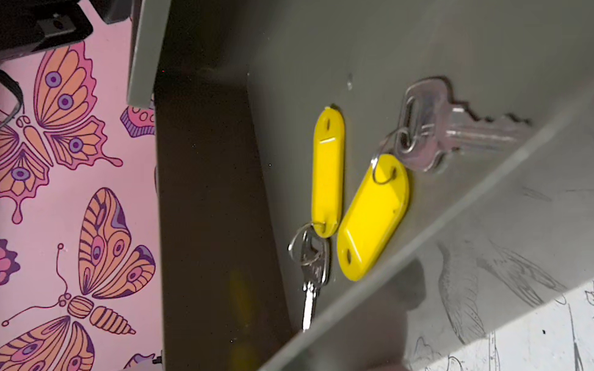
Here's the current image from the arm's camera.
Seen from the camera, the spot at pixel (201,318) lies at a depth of 187 millimeters.
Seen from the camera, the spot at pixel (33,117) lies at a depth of 698 millimeters.
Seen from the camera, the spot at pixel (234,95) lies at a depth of 254 millimeters.
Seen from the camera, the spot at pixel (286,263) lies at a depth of 204 millimeters.
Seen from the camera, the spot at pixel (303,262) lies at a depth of 185 millimeters.
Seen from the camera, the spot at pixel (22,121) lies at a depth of 694 millimeters.
